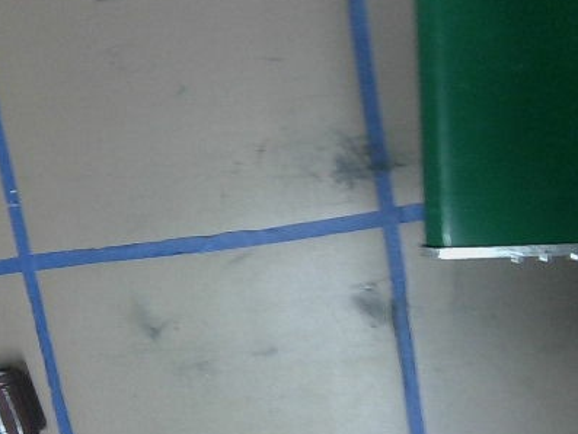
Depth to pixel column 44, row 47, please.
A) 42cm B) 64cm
A
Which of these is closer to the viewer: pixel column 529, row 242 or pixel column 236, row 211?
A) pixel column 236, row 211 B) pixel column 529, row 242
B
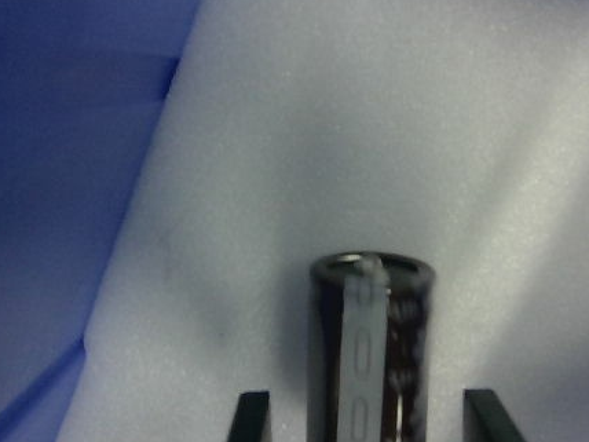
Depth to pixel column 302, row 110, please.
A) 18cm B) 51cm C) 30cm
A
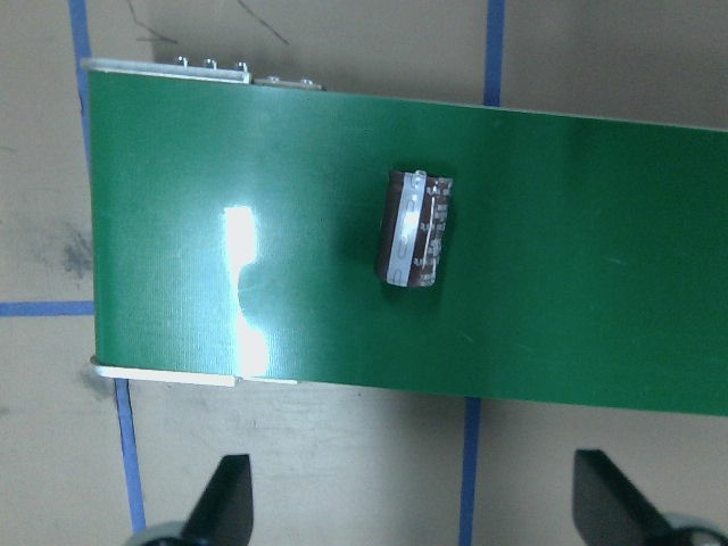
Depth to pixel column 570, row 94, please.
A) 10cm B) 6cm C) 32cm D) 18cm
C
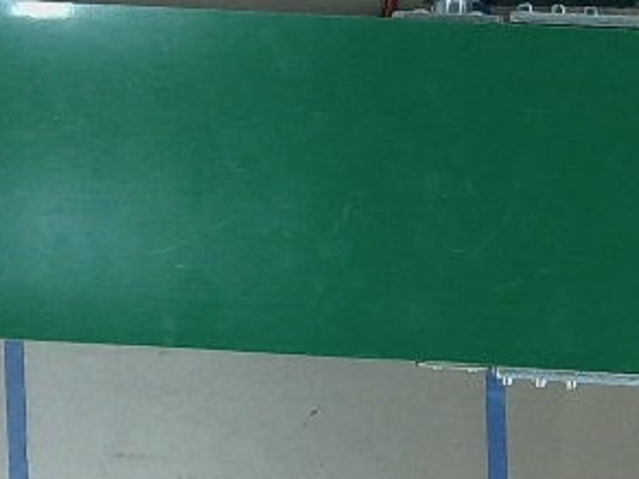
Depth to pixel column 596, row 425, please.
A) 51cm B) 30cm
A
